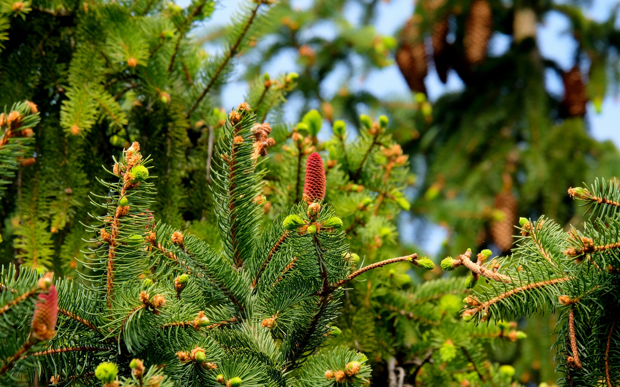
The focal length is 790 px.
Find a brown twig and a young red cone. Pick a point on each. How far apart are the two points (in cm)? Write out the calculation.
Brown twig: pixel (371, 267), depth ≈ 75.3 cm
Young red cone: pixel (46, 314), depth ≈ 65.6 cm
Offset in the image plane ≈ 28.0 cm
Depth offset = 75.3 - 65.6 = 9.7 cm
Total distance = sqrt(offset in the image plane^2 + depth offset^2) = sqrt(28.0^2 + 9.7^2) = 29.6 cm
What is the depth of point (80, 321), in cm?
73.6
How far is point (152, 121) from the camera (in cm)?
111.9
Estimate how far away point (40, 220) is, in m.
1.051
